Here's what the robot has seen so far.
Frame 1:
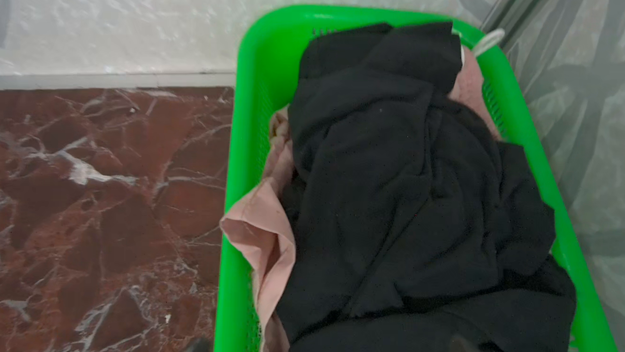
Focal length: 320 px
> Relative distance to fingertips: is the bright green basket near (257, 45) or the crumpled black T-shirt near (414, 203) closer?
The crumpled black T-shirt.
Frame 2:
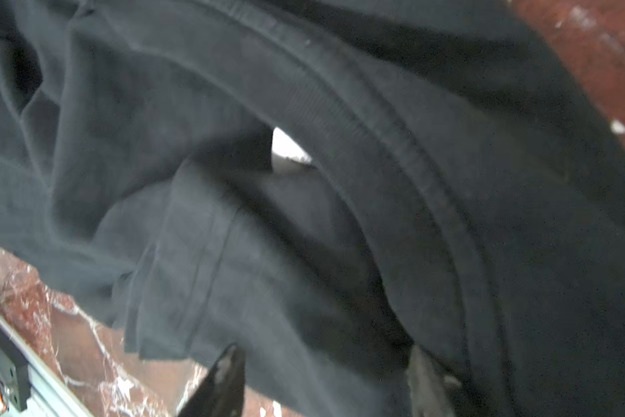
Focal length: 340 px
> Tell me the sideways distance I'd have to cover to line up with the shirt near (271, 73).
Left by 14 mm.
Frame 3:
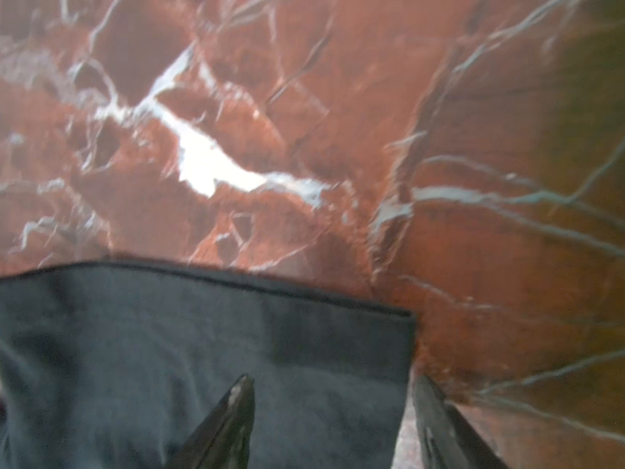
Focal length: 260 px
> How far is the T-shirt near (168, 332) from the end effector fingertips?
About 78 mm.
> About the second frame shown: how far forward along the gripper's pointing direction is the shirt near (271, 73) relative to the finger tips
About 36 mm.
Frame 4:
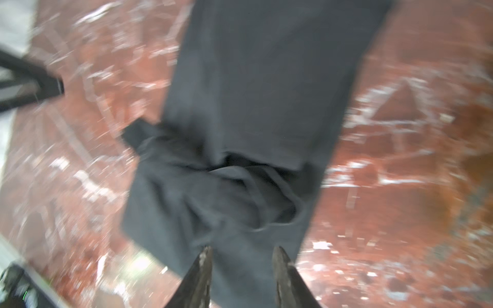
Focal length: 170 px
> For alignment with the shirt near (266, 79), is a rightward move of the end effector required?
Yes.
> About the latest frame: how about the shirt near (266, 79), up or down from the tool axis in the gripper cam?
Up.
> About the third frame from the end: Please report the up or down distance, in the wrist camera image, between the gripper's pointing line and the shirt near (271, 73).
Up by 66 mm.
